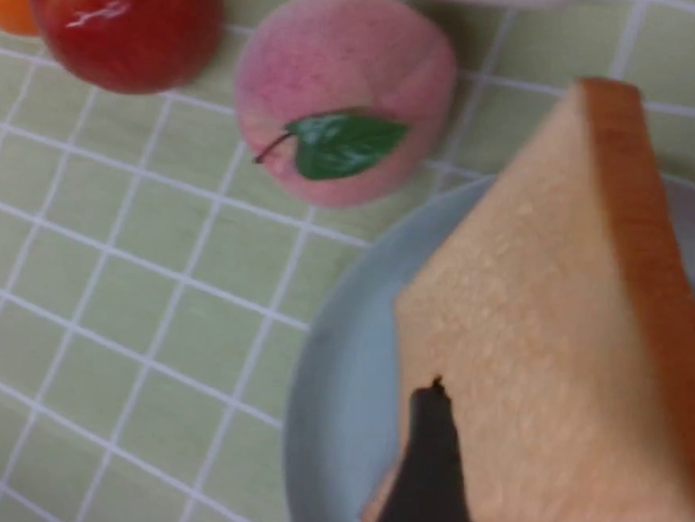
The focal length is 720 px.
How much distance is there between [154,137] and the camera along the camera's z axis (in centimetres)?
34.7

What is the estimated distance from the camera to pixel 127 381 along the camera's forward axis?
31.9 centimetres

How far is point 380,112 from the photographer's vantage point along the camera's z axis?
0.238 meters

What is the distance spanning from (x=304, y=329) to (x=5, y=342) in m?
0.161

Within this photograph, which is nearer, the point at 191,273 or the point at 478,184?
the point at 478,184

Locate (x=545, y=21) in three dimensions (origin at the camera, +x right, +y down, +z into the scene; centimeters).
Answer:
(7.7, -9.3, 28.6)

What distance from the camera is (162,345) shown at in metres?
0.317

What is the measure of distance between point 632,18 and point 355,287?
143 mm

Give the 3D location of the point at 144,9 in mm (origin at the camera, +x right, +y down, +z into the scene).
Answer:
(-81, -100, 289)

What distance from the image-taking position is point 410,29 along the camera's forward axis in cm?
25.3

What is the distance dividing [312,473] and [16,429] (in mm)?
158

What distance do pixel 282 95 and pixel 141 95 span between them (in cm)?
11.5

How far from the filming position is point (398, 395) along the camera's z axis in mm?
263

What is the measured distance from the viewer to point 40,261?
13.98 inches

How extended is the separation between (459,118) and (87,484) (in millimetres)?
222

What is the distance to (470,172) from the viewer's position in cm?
28.3

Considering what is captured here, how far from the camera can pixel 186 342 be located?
1.026ft

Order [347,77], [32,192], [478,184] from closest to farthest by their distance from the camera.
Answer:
[347,77], [478,184], [32,192]

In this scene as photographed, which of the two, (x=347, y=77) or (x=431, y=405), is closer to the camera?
(x=431, y=405)

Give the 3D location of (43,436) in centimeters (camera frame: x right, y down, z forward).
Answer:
(-13.9, 8.1, 32.8)

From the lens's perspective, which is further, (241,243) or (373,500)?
(241,243)

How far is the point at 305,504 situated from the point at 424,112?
145 millimetres

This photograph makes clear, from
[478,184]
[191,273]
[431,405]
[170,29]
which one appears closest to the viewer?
[431,405]
